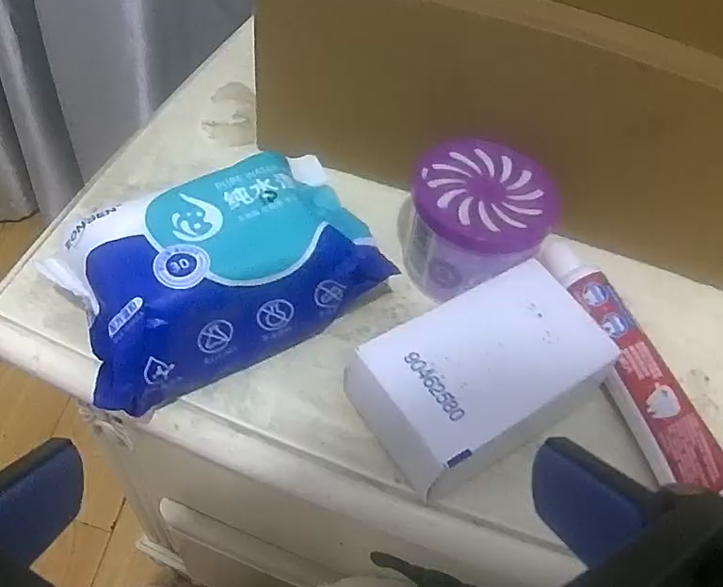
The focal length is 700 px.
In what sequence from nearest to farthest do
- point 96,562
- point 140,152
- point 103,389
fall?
1. point 103,389
2. point 140,152
3. point 96,562

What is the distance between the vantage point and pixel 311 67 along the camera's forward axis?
348mm

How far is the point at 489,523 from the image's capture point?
0.287 metres

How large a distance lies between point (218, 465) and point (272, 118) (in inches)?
7.53

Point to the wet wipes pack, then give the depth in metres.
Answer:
(222,280), 0.277 metres

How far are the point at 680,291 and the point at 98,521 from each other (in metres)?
0.767

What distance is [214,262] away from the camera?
0.279 m

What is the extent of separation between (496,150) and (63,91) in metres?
0.699

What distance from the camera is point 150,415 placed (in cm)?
30.6

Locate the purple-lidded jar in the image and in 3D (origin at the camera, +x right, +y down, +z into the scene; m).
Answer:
(486, 205), at (0.058, -0.041, 0.326)

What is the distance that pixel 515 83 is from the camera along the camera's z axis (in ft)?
1.041

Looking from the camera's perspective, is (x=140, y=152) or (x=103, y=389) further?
(x=140, y=152)

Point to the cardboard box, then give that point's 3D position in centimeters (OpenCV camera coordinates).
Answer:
(585, 130), at (10.9, -7.8, 32.4)

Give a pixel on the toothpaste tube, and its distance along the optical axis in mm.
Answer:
(650,374), 311 mm

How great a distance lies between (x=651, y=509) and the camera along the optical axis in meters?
0.098

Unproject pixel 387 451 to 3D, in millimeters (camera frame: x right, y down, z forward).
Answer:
(12, 68, 302)

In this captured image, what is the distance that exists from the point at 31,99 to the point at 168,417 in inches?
30.43

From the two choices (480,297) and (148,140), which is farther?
(148,140)

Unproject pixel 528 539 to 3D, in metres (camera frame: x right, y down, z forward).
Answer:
(0.073, 0.105, 0.285)

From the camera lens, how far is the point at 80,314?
0.325 m

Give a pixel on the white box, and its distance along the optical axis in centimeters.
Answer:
[481,374], 28.5 centimeters

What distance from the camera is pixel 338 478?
29.7cm
